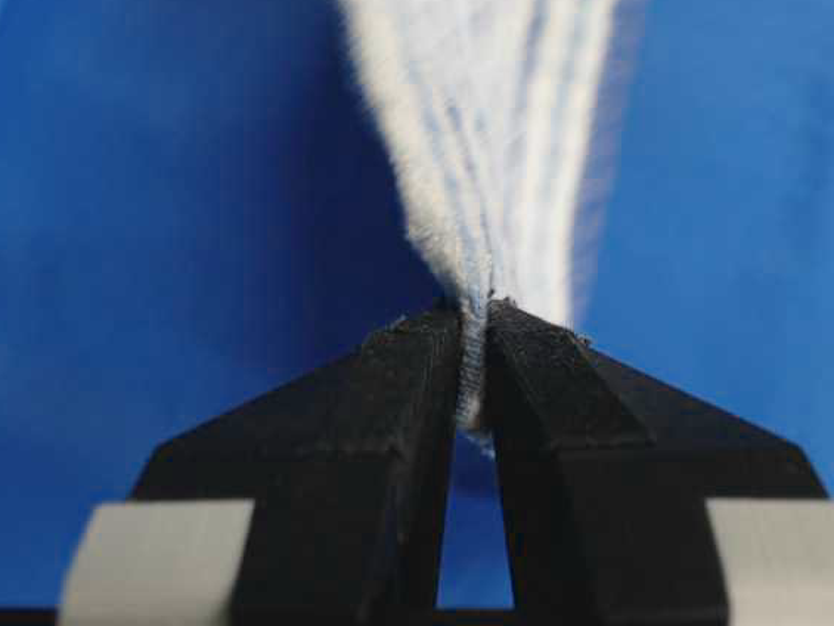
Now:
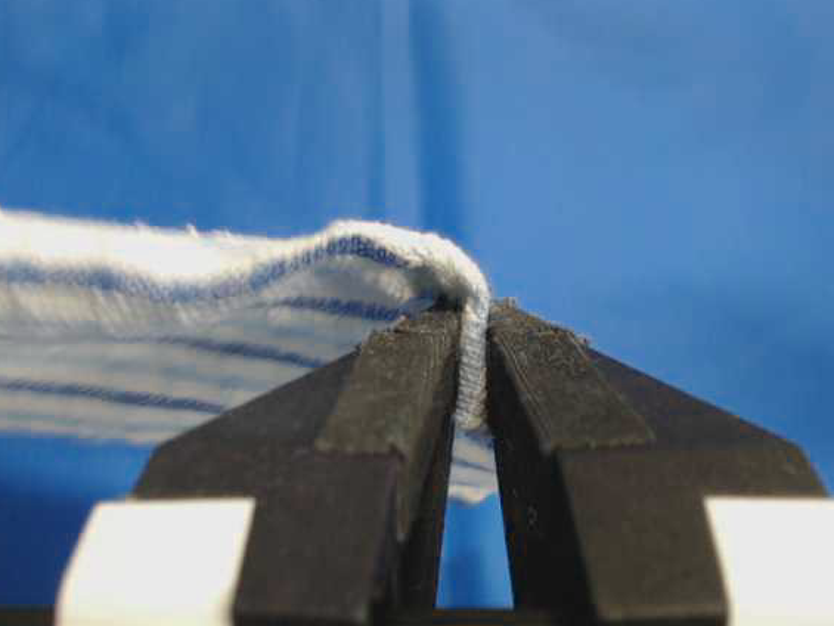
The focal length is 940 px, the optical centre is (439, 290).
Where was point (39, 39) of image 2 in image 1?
out of view
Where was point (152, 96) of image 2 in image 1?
out of view
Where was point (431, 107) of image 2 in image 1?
out of view
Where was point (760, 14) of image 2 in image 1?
out of view
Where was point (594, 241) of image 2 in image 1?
out of view
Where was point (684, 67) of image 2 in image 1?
out of view
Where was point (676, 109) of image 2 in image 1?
out of view
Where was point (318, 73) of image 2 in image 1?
out of view
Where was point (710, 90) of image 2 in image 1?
out of view
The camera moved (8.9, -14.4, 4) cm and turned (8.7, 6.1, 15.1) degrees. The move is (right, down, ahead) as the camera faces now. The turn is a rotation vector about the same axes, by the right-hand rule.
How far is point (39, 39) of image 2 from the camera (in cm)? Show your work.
Same point in image 1: out of view, so can't triangulate
Depth by eye ≈ 34.4 cm
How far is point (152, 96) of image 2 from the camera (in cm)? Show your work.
Same point in image 1: out of view, so can't triangulate
Depth by eye ≈ 34.1 cm
